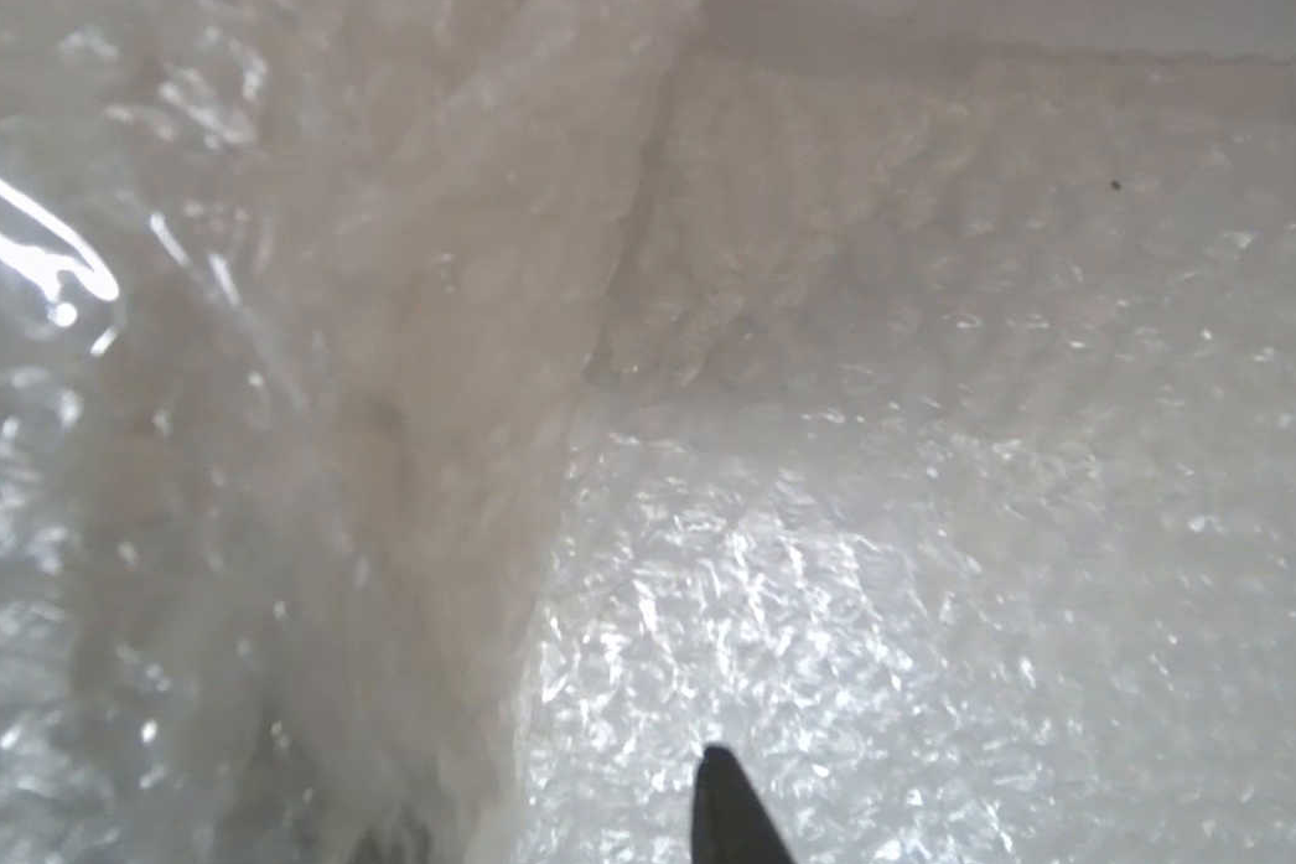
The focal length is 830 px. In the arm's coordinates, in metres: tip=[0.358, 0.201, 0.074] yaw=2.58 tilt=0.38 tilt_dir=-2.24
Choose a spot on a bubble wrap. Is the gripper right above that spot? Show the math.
Bubble wrap: pixel (1155, 501)
Going straight down, the gripper lands at: (545, 591)
Offset right in the image ≈ 0.112 m
Offset up in the image ≈ 0.017 m
Image right, in the arm's axes = (cos(yaw), sin(yaw)) = (cos(2.58), sin(2.58)) = (-0.846, 0.533)
Image up, in the arm's axes = (-sin(yaw), cos(yaw)) = (-0.533, -0.846)
Move = offset right · image right + offset up · image up = 0.112 · (-0.846, 0.533) + 0.017 · (-0.533, -0.846) = (-0.104, 0.045) m
Target = tip + move = (0.358, 0.201) + (-0.104, 0.045) = (0.254, 0.246) m
Distance to move = √((-0.104)² + 0.045²) = 0.113 m
Lined up (within 0.02 m)? 0.113 ≥ 0.02, so no
